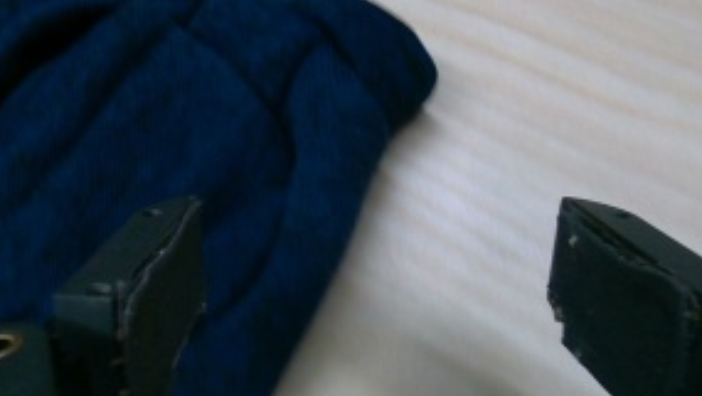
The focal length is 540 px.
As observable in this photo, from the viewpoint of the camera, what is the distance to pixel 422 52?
0.167 metres

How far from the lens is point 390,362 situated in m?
0.140

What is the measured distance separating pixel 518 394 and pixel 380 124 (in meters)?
0.082

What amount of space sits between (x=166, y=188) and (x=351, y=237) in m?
0.058

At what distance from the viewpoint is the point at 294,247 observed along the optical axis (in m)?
0.151

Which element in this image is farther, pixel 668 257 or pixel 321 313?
pixel 321 313

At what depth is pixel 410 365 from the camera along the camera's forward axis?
13.9cm

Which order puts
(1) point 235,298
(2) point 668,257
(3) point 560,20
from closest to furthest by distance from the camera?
(2) point 668,257
(1) point 235,298
(3) point 560,20

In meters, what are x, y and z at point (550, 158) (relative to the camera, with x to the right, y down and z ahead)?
(0.058, -0.011, 0.158)

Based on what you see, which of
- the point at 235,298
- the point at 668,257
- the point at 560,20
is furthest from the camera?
the point at 560,20

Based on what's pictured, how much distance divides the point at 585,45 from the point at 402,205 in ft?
0.260

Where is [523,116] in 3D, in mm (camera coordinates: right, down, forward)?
(52, -25, 165)

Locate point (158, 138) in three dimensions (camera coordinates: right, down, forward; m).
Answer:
(-0.060, -0.018, 0.164)

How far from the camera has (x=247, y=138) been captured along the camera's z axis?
6.34 inches

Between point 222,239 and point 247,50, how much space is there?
0.060 meters

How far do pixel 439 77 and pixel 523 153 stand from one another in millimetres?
38

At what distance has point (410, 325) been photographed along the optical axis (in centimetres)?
14.3

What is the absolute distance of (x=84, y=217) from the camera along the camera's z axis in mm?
158

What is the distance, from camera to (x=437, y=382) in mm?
137

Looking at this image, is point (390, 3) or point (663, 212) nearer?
point (663, 212)

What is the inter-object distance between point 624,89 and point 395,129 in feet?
0.229

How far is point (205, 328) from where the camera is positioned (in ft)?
0.457
